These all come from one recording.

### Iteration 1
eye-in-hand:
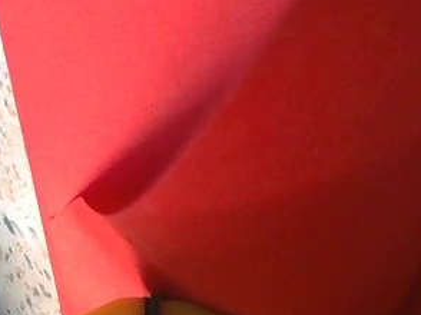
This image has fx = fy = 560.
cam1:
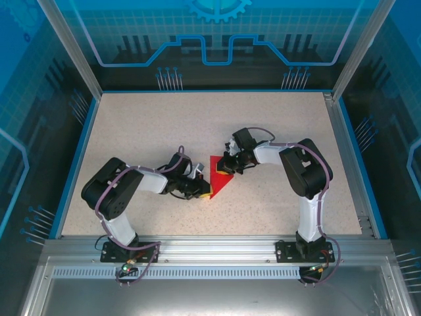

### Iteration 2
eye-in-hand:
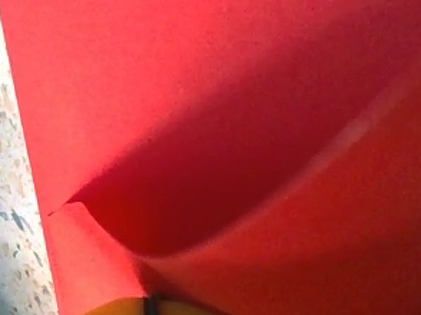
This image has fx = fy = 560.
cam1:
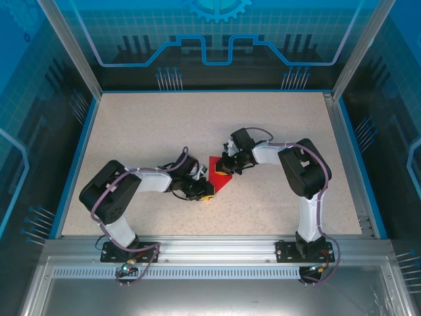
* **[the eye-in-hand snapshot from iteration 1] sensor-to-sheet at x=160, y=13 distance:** 0.069 meters
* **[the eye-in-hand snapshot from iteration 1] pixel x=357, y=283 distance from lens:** 0.067 meters
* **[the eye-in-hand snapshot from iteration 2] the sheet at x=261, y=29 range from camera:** 0.061 meters
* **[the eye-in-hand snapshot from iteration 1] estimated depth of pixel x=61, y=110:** 0.092 meters
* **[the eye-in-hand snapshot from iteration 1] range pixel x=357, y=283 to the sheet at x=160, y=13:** 0.040 meters
